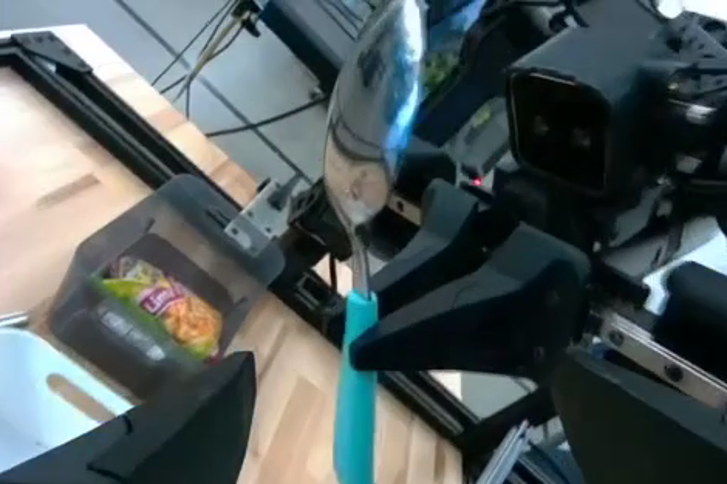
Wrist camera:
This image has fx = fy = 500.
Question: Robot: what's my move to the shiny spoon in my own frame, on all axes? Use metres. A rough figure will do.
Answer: The fingertips need to go 0.01 metres to the left, 0.06 metres up and 0.06 metres forward.

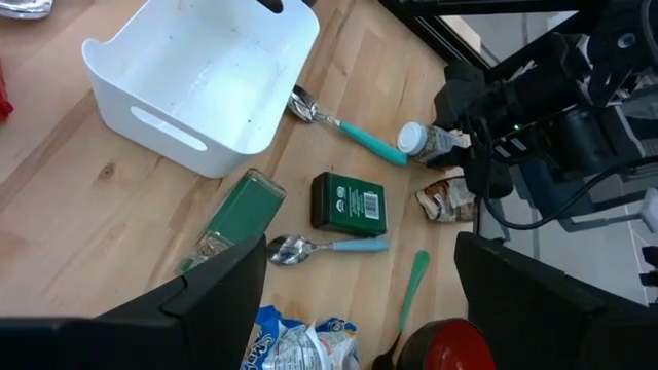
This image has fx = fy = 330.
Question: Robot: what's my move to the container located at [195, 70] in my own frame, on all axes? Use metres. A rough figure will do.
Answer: The fingertips need to go 0.15 metres to the left, 0.05 metres up and 0.26 metres forward.

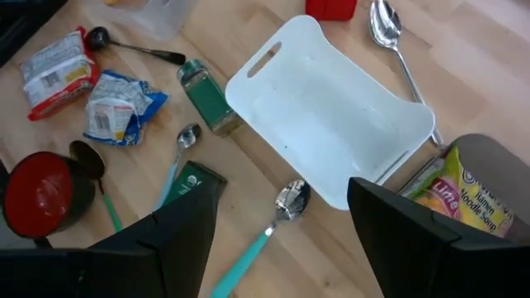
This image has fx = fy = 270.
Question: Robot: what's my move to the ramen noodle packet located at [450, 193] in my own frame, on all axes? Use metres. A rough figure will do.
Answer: The fingertips need to go 0.16 metres to the right, 0.07 metres down and 0.12 metres forward.

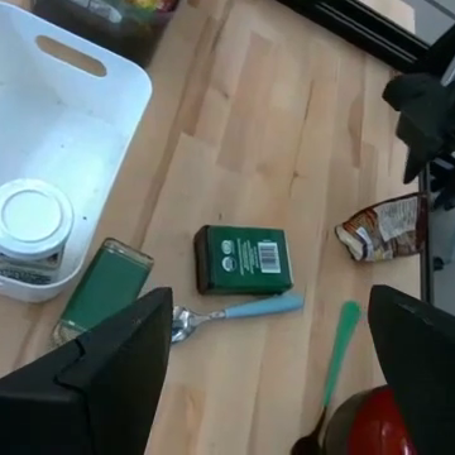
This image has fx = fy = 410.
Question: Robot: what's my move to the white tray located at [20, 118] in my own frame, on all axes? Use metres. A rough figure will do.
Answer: The fingertips need to go 0.20 metres to the left, 0.03 metres up and 0.27 metres forward.

